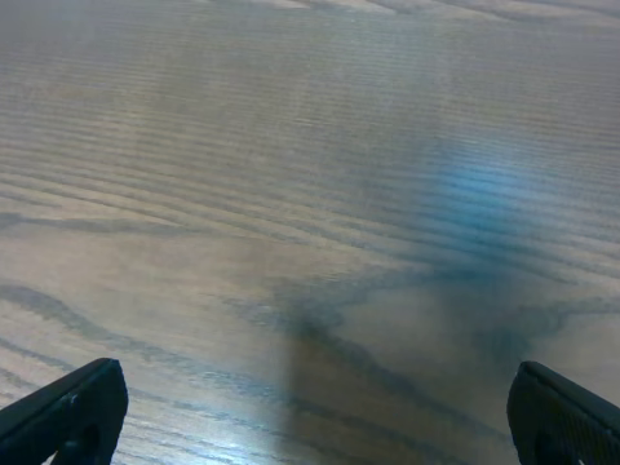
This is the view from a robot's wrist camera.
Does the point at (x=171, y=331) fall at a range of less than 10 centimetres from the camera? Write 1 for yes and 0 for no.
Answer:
0
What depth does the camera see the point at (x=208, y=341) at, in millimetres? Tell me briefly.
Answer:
The point at (x=208, y=341) has a depth from the camera of 199 millimetres.
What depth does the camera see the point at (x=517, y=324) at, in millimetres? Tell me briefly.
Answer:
The estimated depth of the point at (x=517, y=324) from the camera is 191 millimetres.
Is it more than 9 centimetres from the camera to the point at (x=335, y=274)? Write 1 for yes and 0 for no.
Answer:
1
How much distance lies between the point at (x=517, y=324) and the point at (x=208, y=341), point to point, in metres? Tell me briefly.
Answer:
The point at (x=517, y=324) and the point at (x=208, y=341) sit about 0.144 metres from each other.
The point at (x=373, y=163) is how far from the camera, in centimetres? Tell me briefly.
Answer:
The range from the camera to the point at (x=373, y=163) is 23.3 centimetres.
